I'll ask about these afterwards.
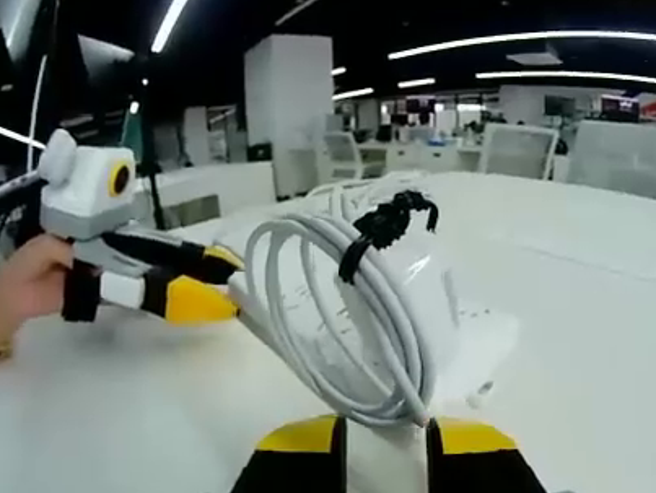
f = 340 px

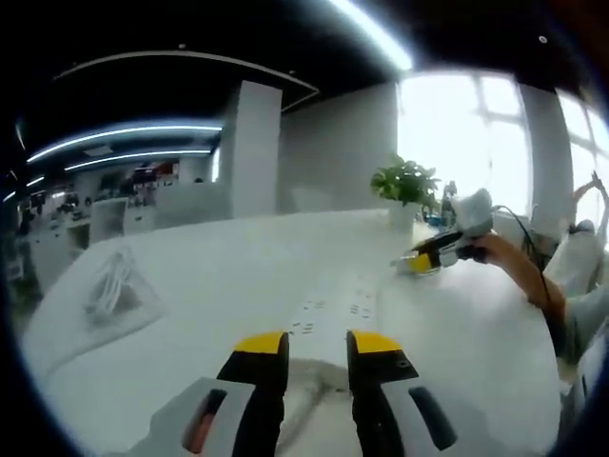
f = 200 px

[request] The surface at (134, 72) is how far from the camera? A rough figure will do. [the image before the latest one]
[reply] Roughly 1431 mm.
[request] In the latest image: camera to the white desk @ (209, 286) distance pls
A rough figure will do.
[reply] Roughly 271 mm.
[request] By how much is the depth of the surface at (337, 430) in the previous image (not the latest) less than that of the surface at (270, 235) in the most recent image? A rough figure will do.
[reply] 452 mm.
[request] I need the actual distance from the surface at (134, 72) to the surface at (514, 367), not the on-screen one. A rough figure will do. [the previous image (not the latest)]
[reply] Roughly 1970 mm.
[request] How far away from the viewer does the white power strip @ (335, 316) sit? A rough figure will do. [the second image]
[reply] Roughly 181 mm.
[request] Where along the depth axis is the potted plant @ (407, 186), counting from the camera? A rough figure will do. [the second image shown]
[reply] Roughly 755 mm.
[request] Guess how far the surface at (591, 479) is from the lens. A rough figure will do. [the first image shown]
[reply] Roughly 81 mm.
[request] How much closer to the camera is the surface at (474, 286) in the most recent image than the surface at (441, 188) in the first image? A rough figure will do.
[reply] 424 mm.
